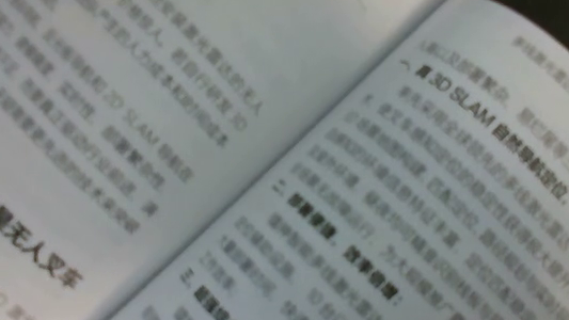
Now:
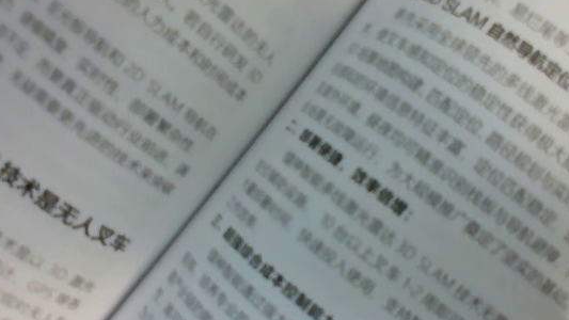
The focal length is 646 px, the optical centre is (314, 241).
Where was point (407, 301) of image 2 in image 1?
out of view
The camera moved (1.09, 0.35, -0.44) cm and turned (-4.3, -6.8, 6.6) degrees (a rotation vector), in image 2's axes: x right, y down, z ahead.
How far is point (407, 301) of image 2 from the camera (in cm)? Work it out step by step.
In image 1: out of view, so can't triangulate
Depth ≈ 11.9 cm
